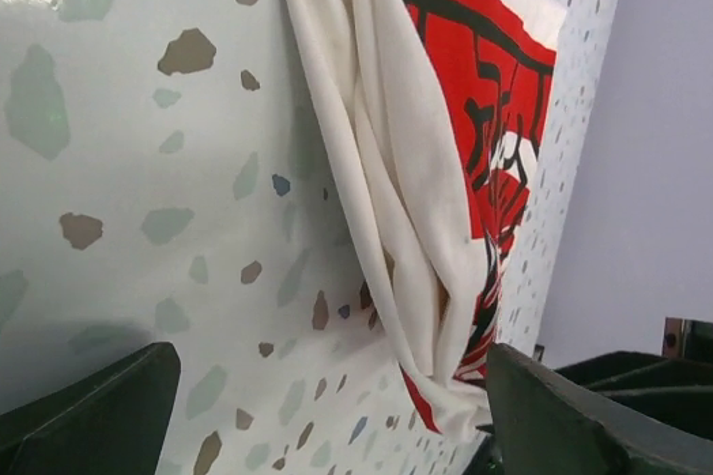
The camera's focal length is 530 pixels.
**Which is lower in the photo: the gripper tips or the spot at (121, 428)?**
the spot at (121, 428)

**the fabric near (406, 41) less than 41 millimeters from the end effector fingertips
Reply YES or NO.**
NO

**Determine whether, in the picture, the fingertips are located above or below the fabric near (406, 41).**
below

